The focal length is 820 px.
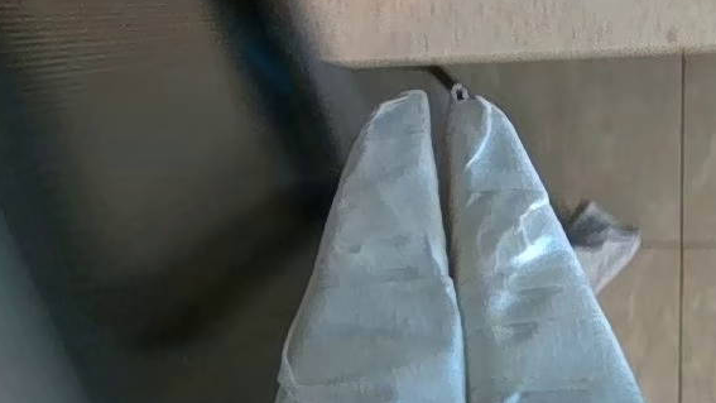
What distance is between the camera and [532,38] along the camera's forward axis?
1.300ft

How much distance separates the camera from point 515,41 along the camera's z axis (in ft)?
1.305

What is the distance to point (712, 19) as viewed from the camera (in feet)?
1.234

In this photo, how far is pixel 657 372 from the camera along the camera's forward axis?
115.8 cm

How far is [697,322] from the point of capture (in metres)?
1.147
